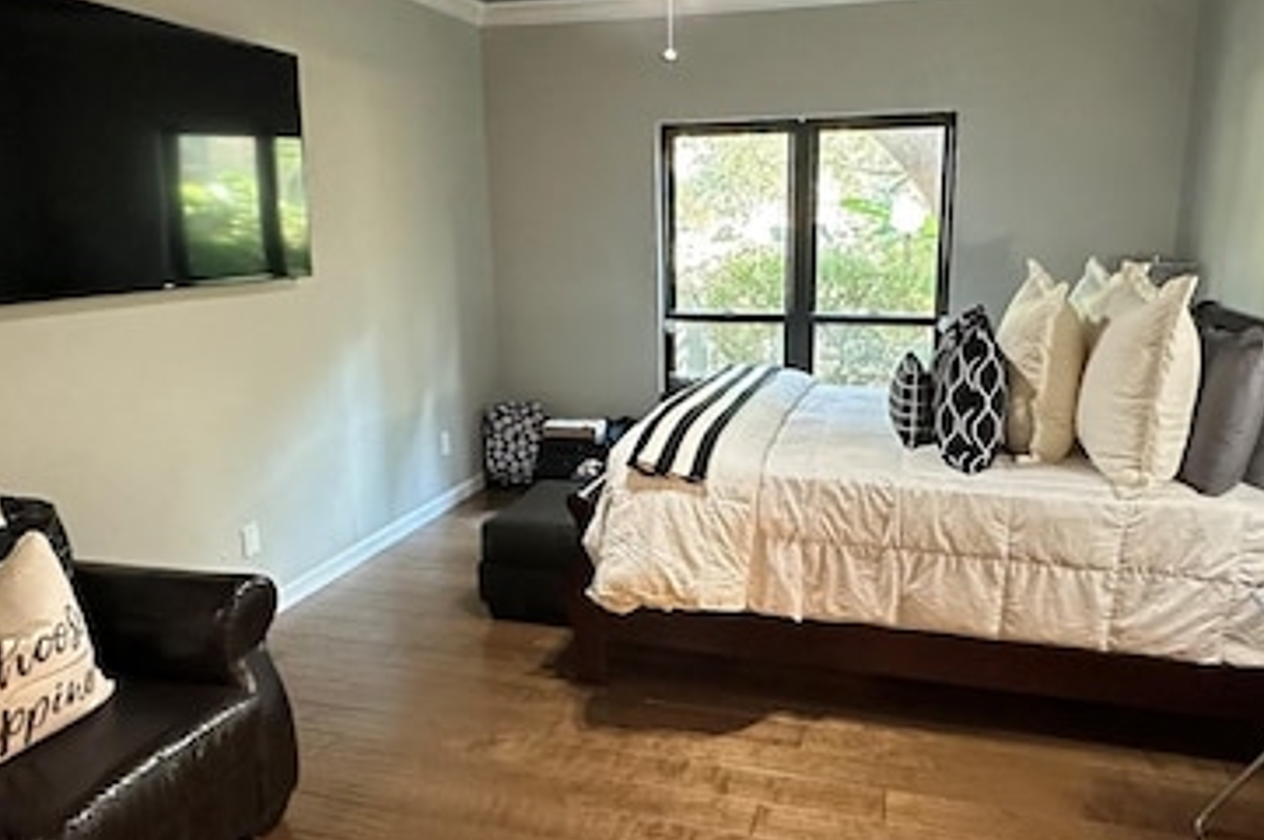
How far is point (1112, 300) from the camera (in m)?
2.857
